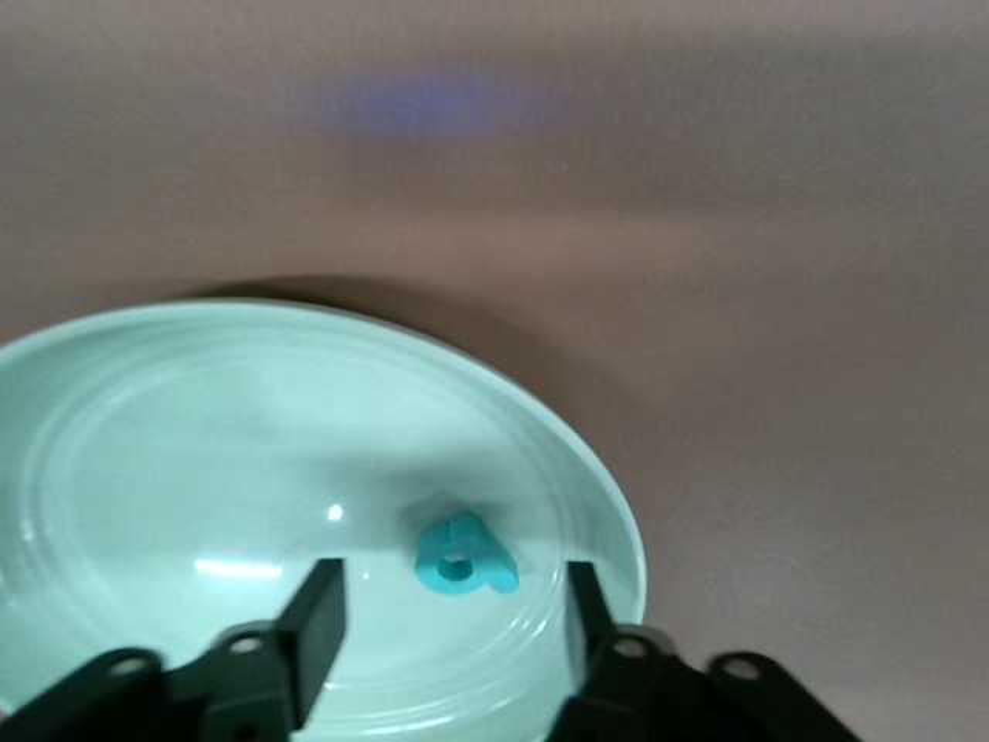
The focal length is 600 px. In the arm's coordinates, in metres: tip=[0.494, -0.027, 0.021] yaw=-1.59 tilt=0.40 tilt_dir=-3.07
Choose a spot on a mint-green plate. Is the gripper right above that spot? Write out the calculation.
Mint-green plate: pixel (197, 449)
Where the gripper would land: (459, 549)
Error right in the picture ≈ -0.070 m
Error up in the picture ≈ 0.035 m
Picture right, in the arm's axes = (cos(yaw), sin(yaw)) = (cos(-1.59), sin(-1.59)) = (-0.019, -1.000)
Picture up, in the arm's axes = (-sin(yaw), cos(yaw)) = (1.000, -0.019)
Move = error right × picture right + error up × picture up = -0.070 × (-0.019, -1.000) + 0.035 × (1.000, -0.019) = (0.036, 0.069) m
Target = tip + move = (0.494, -0.027) + (0.036, 0.069) = (0.530, 0.042) m
Distance to move = √(0.036² + 0.069²) = 0.078 m
Lined up (within 0.02 m)? 0.078 ≥ 0.02, so no
